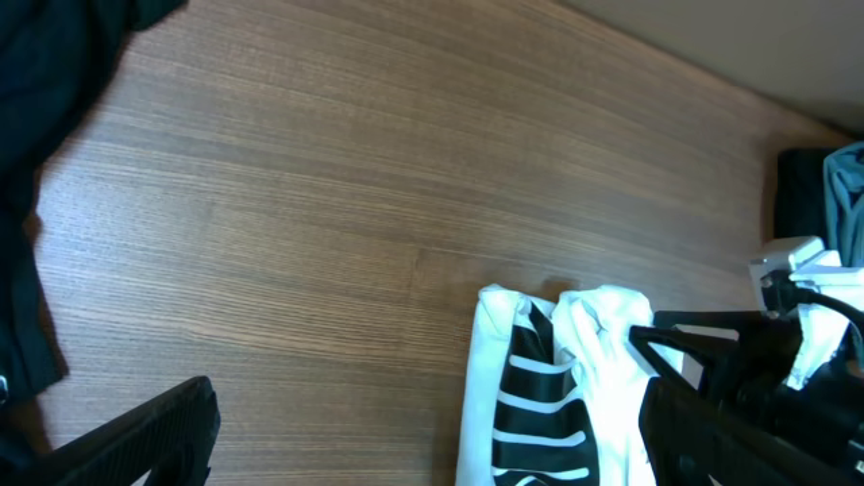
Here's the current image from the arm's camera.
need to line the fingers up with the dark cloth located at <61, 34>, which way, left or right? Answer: Left
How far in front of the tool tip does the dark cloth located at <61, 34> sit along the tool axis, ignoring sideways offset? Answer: Approx. 9.5 inches
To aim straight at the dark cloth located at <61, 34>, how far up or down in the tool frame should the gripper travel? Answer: Up by 2.8 inches
